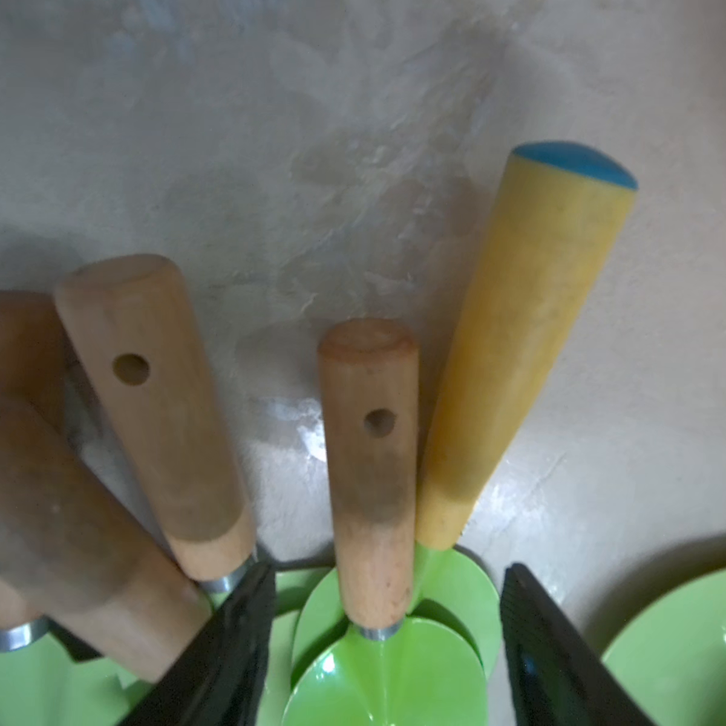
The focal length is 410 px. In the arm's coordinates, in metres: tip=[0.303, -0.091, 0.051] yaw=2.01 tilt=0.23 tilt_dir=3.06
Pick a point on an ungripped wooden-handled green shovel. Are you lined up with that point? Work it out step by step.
Ungripped wooden-handled green shovel: pixel (369, 477)
Going straight down, the gripper lands at: (397, 555)
Error right in the picture ≈ -0.007 m
Error up in the picture ≈ 0.024 m
Picture right, in the arm's axes = (cos(yaw), sin(yaw)) = (cos(2.01), sin(2.01)) = (-0.425, 0.905)
Picture up, in the arm's axes = (-sin(yaw), cos(yaw)) = (-0.905, -0.425)
Move = error right × picture right + error up × picture up = -0.007 × (-0.425, 0.905) + 0.024 × (-0.905, -0.425) = (-0.019, -0.017) m
Goal = tip + move = (0.303, -0.091) + (-0.019, -0.017) = (0.284, -0.108) m
Distance to move = √((-0.019)² + (-0.017)²) = 0.025 m
Lined up (within 0.02 m)? 0.025 ≥ 0.02, so no
